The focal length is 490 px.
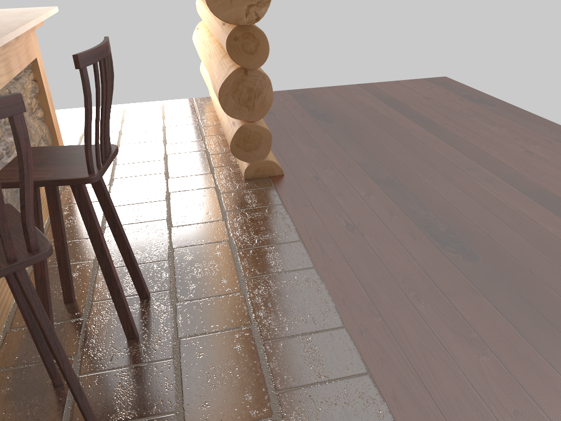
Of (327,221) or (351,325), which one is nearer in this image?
(351,325)

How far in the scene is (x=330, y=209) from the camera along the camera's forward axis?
11.2ft

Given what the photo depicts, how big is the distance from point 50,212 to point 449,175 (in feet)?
9.54

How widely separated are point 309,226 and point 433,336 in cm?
118

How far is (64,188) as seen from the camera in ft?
12.6

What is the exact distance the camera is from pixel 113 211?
2289 millimetres

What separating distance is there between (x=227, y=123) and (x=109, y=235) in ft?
4.60

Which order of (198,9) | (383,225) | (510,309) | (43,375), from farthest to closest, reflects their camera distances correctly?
(198,9)
(383,225)
(510,309)
(43,375)

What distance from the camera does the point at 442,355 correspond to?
2.17 m

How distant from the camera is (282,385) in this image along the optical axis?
6.72 ft

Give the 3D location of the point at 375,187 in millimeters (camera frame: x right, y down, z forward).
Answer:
(720, -173, 3702)

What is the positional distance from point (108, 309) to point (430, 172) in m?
2.66

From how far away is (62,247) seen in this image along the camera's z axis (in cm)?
238

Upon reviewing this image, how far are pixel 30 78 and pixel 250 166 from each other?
1.78 meters

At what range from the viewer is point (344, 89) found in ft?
20.6

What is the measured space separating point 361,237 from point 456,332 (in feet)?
3.05

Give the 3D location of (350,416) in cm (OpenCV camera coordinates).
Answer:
(27, 81, 190)

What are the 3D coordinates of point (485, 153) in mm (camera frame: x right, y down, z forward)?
(1789, -501, 4248)

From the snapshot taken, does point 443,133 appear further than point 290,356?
Yes

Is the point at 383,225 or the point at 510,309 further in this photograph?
the point at 383,225

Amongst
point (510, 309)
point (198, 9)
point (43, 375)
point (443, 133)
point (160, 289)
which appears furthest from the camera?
point (198, 9)

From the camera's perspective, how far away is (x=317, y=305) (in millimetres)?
2503

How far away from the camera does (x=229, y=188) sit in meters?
3.76
